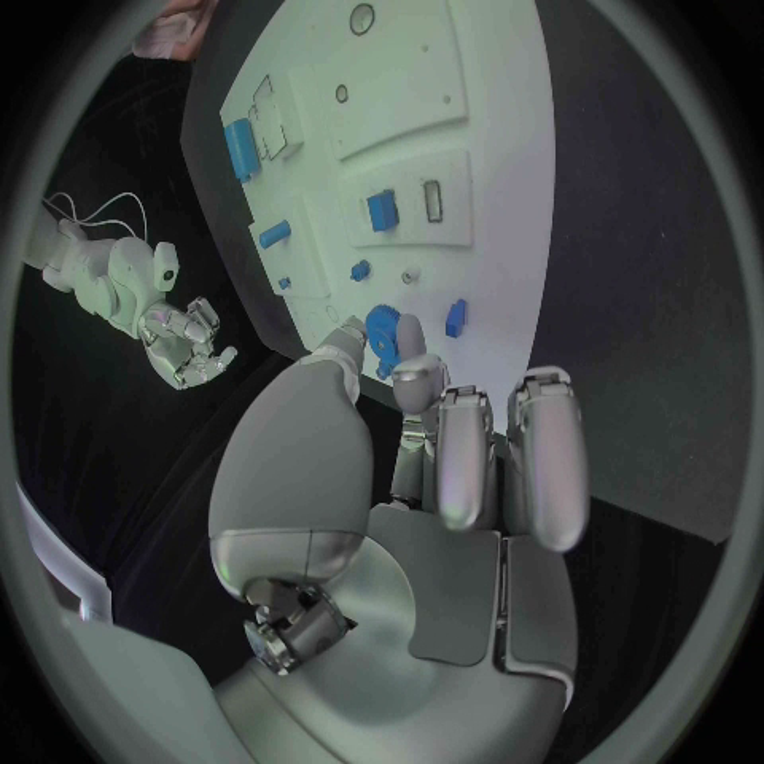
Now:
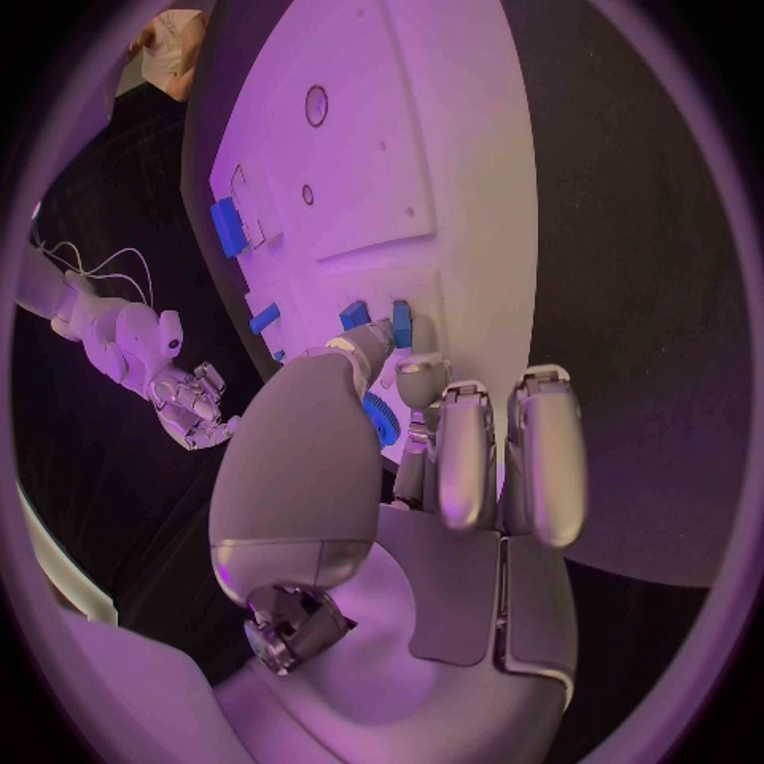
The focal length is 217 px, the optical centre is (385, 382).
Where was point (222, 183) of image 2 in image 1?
[236, 109]
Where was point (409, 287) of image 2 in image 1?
[441, 169]
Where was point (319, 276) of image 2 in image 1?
[340, 178]
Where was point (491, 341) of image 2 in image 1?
[517, 219]
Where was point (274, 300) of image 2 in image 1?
[285, 216]
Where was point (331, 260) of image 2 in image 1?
[357, 158]
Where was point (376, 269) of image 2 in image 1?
[406, 157]
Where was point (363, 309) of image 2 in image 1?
[390, 196]
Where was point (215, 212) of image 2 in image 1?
[229, 134]
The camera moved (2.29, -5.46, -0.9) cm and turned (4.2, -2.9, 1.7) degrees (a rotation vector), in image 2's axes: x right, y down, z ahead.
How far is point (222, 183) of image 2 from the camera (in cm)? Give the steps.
Match in image 1: (236, 109)
Lens distortion: too large to triangulate
Depth ≈ 18.9 cm
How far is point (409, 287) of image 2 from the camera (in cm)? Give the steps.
Match in image 1: (441, 169)
Lens distortion: too large to triangulate
Depth ≈ 12.2 cm
